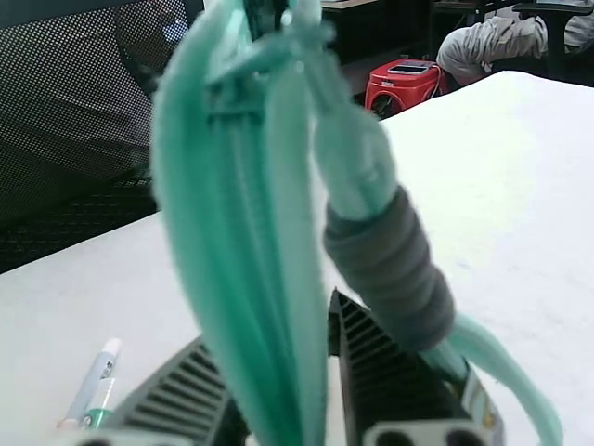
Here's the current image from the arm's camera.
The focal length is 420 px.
The grey sleeve at x=390, y=265 and the spot at pixel x=376, y=109 sit about 2198 millimeters from each other.
Of the pouch at x=251, y=233 and the spot at pixel x=107, y=368, the more distant from the viewpoint is the spot at pixel x=107, y=368.
Measured point to point, the spot at pixel x=144, y=351 and the pouch at x=251, y=233 are 245 millimeters apart.
The estimated depth of the spot at pixel x=376, y=109 from the camera is 2164 millimeters.
Looking at the grey sleeve at x=390, y=265 and the spot at pixel x=82, y=186, the one further back is the spot at pixel x=82, y=186.
